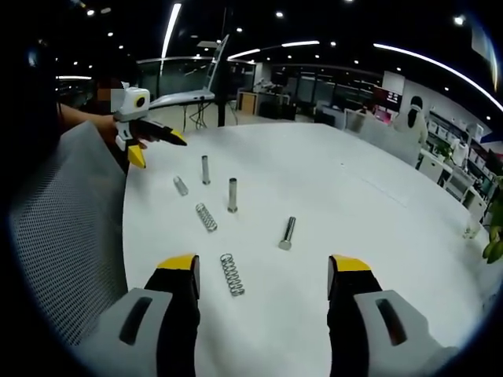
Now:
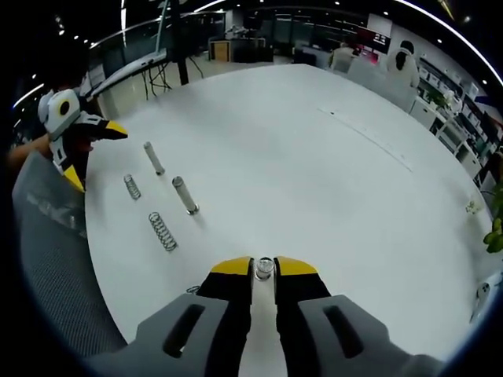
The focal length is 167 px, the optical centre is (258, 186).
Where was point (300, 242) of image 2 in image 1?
[312, 240]
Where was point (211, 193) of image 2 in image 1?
[248, 202]
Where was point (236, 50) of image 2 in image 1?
[262, 104]
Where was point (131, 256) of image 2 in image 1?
[171, 231]
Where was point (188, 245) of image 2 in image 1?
[226, 230]
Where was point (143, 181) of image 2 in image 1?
[190, 185]
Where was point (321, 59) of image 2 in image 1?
[339, 120]
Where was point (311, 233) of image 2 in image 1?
[320, 236]
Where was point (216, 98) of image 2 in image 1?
[250, 142]
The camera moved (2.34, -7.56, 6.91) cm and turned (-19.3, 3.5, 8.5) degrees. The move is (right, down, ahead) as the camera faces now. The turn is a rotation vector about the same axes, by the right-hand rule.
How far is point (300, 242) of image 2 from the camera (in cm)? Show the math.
In image 1: (312, 240)
Lens distortion: small
Without the rotation = (312, 240) rotated by (19.3, -3.5, -8.5) degrees = (302, 175)
Disparity in y = 175 − 242 = -67 px
Pixels from centre = 175 − 186 = -11 px
Depth = (focal length × move down − pixels from centre × move ahead) ÷ disparity = (167 × (-7.56) − (-11) × 6.91) ÷ (-67) = (-1262.52 − (-76.01)) ÷ (-67) = -1186.51 ÷ (-67) = 17.7 cm
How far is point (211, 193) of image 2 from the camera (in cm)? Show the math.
In image 1: (248, 202)
Lens distortion: small
Without the rotation = (248, 202) rotated by (19.3, -3.5, -8.5) degrees = (236, 147)
Disparity in y = 147 − 193 = -46 px
Pixels from centre = 147 − 186 = -39 px
Depth = (focal length × move down − pixels from centre × move ahead) ÷ disparity = (167 × (-7.56) − (-39) × 6.91) ÷ (-46) = (-1262.52 − (-269.49)) ÷ (-46) = -993.03 ÷ (-46) = 21.6 cm
